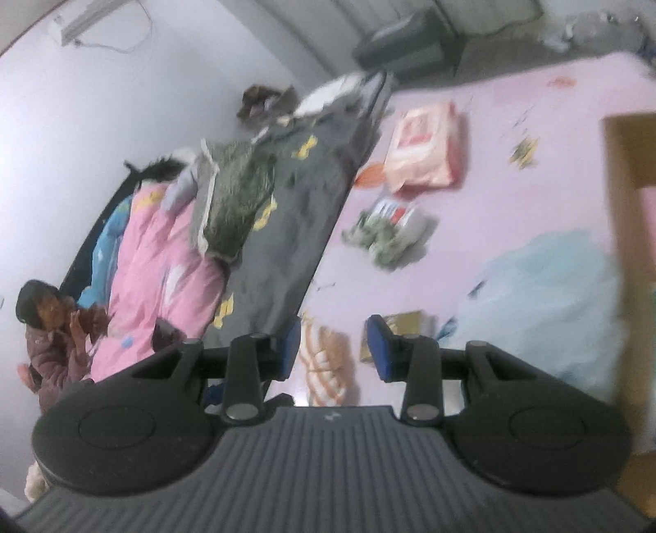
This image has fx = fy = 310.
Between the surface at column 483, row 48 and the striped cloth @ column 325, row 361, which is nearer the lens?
striped cloth @ column 325, row 361
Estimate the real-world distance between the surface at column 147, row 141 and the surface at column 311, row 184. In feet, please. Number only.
7.5
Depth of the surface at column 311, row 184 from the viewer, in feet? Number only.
1.8
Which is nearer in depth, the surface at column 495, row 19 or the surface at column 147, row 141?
surface at column 495, row 19
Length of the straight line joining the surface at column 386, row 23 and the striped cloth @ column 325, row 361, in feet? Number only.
6.9
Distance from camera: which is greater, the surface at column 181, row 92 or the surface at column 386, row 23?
surface at column 181, row 92
